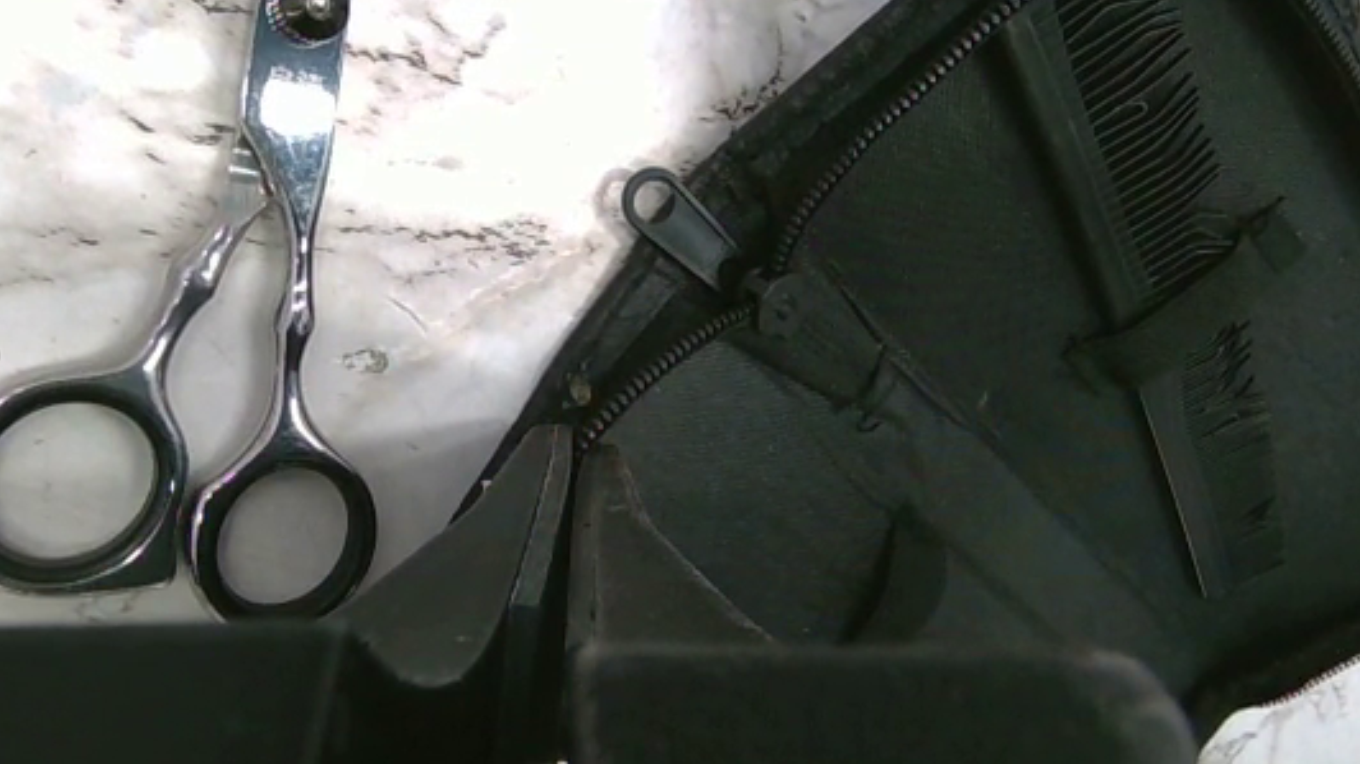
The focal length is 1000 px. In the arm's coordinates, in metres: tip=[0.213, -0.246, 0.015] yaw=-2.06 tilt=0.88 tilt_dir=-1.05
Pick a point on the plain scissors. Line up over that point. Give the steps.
Plain scissors: at (292, 100)
Where the gripper would land: (545, 457)
Error right in the picture ≈ -0.038 m
Error up in the picture ≈ 0.052 m
Picture right, in the arm's axes = (cos(yaw), sin(yaw)) = (cos(-2.06), sin(-2.06)) = (-0.470, -0.883)
Picture up, in the arm's axes = (-sin(yaw), cos(yaw)) = (0.883, -0.470)
Move = error right × picture right + error up × picture up = -0.038 × (-0.470, -0.883) + 0.052 × (0.883, -0.470) = (0.064, 0.009) m
Target = tip + move = (0.213, -0.246) + (0.064, 0.009) = (0.277, -0.237) m
Length of the move = √(0.064² + 0.009²) = 0.065 m
Lined up to begin with (within 0.02 m)? 0.065 ≥ 0.02, so no
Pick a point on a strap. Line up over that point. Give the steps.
Strap: at (1269, 241)
Where the gripper would land: (545, 457)
Error right in the picture ≈ 0.128 m
Error up in the picture ≈ 0.032 m
Picture right, in the arm's axes = (cos(yaw), sin(yaw)) = (cos(-2.06), sin(-2.06)) = (-0.470, -0.883)
Picture up, in the arm's axes = (-sin(yaw), cos(yaw)) = (0.883, -0.470)
Move = error right × picture right + error up × picture up = 0.128 × (-0.470, -0.883) + 0.032 × (0.883, -0.470) = (-0.032, -0.128) m
Target = tip + move = (0.213, -0.246) + (-0.032, -0.128) = (0.181, -0.374) m
Length of the move = √((-0.032)² + (-0.128)²) = 0.132 m
Lined up to begin with (within 0.02 m)? 0.132 ≥ 0.02, so no
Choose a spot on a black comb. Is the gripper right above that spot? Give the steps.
Black comb: at (1141, 152)
Where the gripper would land: (545, 457)
Error right in the picture ≈ 0.093 m
Error up in the picture ≈ 0.047 m
Picture right, in the arm's axes = (cos(yaw), sin(yaw)) = (cos(-2.06), sin(-2.06)) = (-0.470, -0.883)
Picture up, in the arm's axes = (-sin(yaw), cos(yaw)) = (0.883, -0.470)
Move = error right × picture right + error up × picture up = 0.093 × (-0.470, -0.883) + 0.047 × (0.883, -0.470) = (-0.002, -0.104) m
Target = tip + move = (0.213, -0.246) + (-0.002, -0.104) = (0.211, -0.350) m
Length of the move = √((-0.002)² + (-0.104)²) = 0.104 m
Lined up (within 0.02 m)? 0.104 ≥ 0.02, so no
